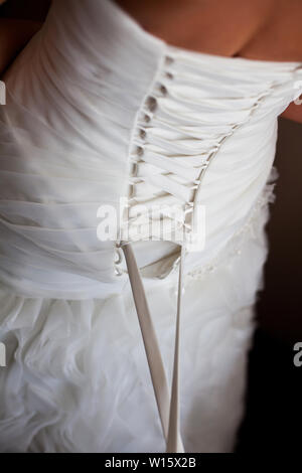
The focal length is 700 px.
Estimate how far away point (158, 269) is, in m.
1.161
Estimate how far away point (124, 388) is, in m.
1.219
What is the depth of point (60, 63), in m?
0.922
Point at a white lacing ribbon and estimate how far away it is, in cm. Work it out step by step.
Location: (155, 353)
Endpoints: (129, 243), (177, 452)
Size in the image = sqrt((177 - 129)**2 + (452 - 243)**2) = 214 px
Actual size ~ 30.0 cm
Depth = focal length * actual size / size in the image = 700 * 30.0 / 214 = 98.1 cm
